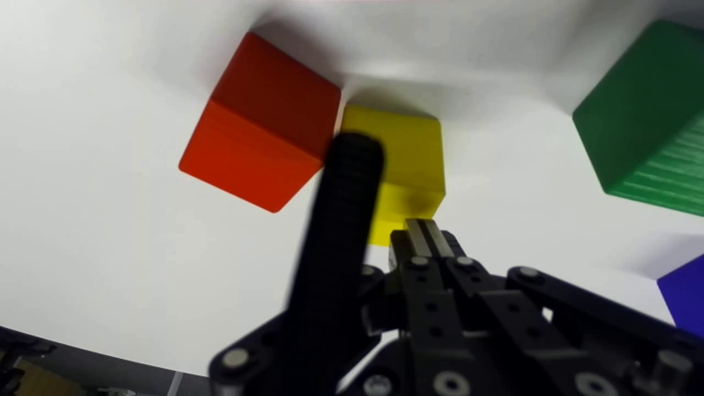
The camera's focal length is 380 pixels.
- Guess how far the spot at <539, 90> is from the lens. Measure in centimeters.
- It's about 17.5 cm away.
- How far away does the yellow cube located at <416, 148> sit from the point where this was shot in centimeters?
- About 17.8 cm.
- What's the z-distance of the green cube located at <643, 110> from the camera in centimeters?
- That's 14.0 cm.
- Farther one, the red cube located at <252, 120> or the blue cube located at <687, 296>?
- It would be the blue cube.
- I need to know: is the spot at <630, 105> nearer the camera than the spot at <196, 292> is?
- yes
